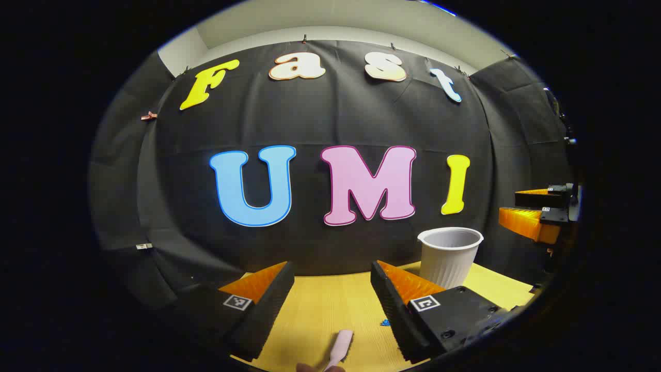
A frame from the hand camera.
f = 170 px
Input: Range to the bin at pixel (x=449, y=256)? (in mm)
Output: 315 mm
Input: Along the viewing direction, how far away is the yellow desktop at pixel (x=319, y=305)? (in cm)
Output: 43.2 cm
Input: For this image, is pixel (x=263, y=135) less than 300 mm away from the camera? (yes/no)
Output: no
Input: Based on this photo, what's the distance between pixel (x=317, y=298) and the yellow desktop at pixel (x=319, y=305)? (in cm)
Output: 4.1 cm
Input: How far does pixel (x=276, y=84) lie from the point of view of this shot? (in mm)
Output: 467 mm
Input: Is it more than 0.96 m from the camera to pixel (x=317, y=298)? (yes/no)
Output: no
